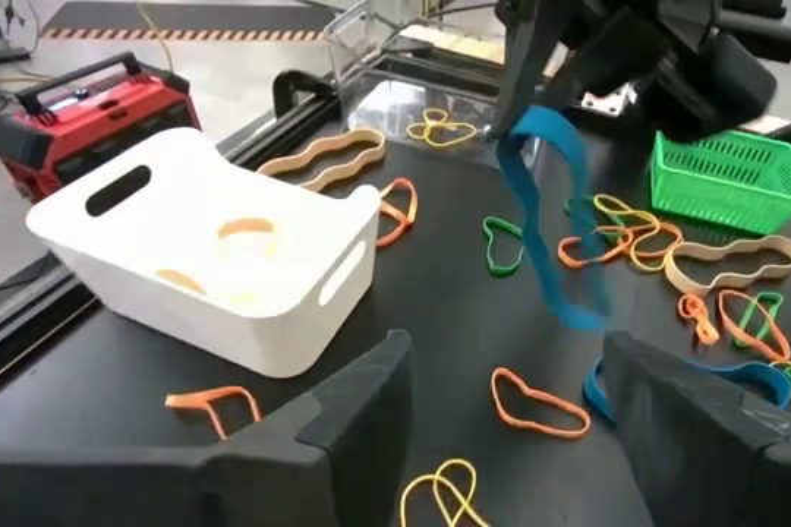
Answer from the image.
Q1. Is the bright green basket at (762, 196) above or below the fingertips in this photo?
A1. Above

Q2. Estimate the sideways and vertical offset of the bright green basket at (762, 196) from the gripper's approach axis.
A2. 271 mm to the right, 35 mm down

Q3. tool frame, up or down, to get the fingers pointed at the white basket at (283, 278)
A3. Down

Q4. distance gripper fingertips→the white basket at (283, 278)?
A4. About 311 mm

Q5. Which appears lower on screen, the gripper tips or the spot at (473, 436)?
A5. The spot at (473, 436)

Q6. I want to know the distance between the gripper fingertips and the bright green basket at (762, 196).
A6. About 446 mm

